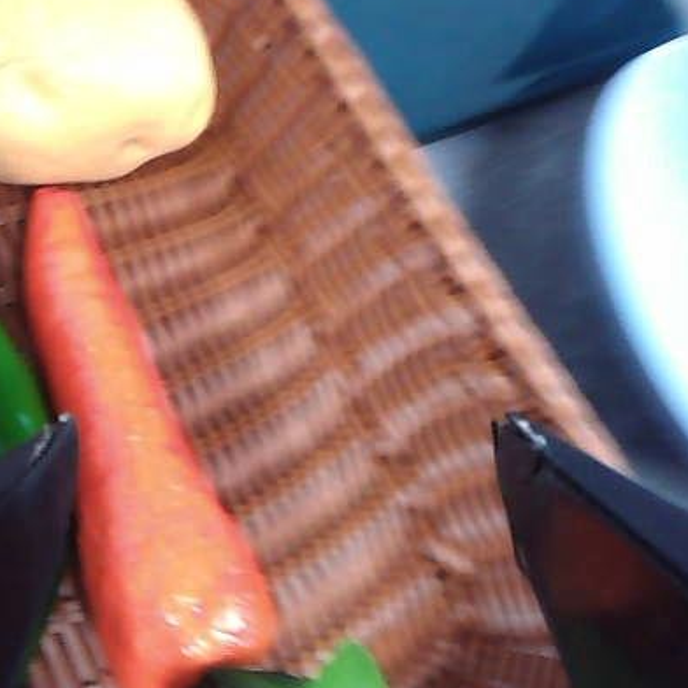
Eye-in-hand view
**Where along the depth axis is the brown wicker basket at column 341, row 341, counting from the camera? Measure in cm.**
~26 centimeters

**What's the spacing between the jaw tips and the carrot? Measure in cm.**
~4 centimeters

**Relative to my gripper, is the brown wicker basket on the left or the right?**
right

